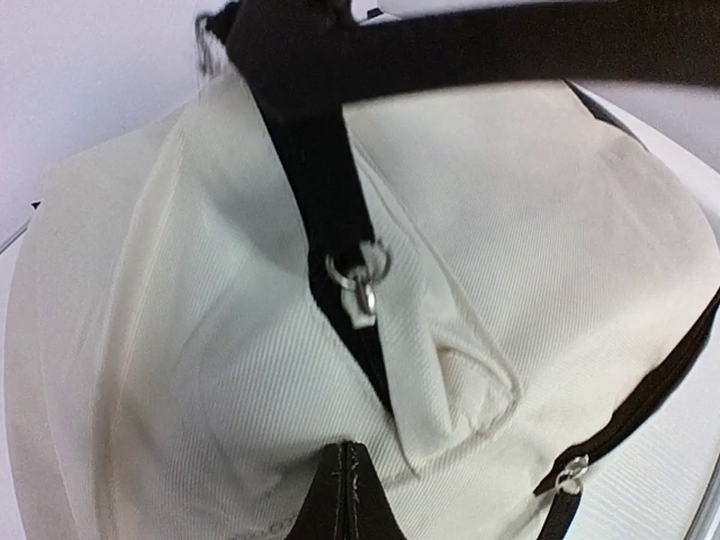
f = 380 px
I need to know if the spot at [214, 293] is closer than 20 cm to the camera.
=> yep
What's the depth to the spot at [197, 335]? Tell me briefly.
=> It's about 11.9 cm away.
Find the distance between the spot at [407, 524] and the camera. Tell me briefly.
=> Around 9.5 cm.
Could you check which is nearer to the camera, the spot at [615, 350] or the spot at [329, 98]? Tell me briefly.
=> The spot at [329, 98].
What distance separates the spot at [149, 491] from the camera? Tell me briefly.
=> The depth is 9.8 cm.
